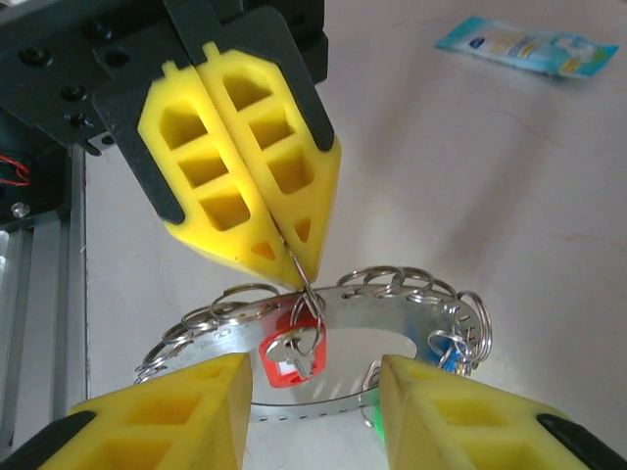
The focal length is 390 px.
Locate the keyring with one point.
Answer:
[403, 303]

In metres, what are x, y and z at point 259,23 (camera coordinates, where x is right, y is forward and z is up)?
(-0.014, 0.099, 0.055)

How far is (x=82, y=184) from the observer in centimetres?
35.8

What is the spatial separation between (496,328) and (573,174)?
0.562ft

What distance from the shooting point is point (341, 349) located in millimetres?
245

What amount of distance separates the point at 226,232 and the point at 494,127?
13.78 inches

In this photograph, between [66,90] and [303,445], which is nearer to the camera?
[66,90]

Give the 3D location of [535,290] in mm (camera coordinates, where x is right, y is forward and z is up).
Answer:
(153, 261, -38)

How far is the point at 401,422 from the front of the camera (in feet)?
0.245

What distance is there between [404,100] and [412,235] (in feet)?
0.593

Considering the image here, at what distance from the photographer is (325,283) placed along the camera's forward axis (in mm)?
277

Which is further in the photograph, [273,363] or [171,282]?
[171,282]

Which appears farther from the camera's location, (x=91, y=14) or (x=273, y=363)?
(x=273, y=363)

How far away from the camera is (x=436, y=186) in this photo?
0.327 metres

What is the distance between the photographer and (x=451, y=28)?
49.8 centimetres

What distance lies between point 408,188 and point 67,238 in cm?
28.9

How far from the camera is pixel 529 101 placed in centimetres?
39.1

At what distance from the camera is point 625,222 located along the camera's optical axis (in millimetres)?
290
